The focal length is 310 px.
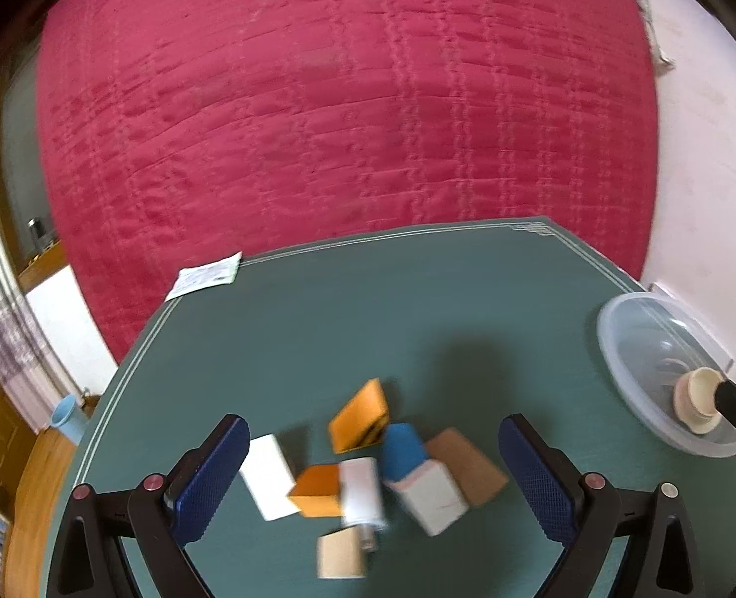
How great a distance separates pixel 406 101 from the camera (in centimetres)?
48.3

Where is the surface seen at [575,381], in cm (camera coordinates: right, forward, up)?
(18.3, 21.8, -6.9)

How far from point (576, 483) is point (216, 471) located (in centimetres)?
10.6

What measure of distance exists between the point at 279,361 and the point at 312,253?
10.59 inches

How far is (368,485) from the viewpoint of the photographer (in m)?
0.153

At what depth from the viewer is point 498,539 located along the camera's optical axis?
0.130 meters

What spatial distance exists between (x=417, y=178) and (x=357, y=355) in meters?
0.411

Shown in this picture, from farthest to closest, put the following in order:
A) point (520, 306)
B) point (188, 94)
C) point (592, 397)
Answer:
point (188, 94) > point (520, 306) > point (592, 397)

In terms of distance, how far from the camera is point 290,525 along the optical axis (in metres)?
0.157

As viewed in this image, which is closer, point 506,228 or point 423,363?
point 423,363

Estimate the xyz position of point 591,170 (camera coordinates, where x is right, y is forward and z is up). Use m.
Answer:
(0.531, 0.548, 0.326)

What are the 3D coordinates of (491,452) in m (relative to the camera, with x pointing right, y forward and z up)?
(0.088, 0.184, -0.107)

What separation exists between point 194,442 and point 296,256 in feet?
1.206

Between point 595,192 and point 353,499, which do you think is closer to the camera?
point 353,499

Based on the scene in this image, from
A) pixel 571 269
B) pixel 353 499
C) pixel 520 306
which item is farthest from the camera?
pixel 571 269

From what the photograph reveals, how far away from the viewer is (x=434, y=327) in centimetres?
31.2

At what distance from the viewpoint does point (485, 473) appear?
16.0cm

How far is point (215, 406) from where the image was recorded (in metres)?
0.257

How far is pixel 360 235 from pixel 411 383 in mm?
372

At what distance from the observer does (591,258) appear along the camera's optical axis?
40.1cm

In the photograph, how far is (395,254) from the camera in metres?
0.473

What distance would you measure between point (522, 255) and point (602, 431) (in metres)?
0.311
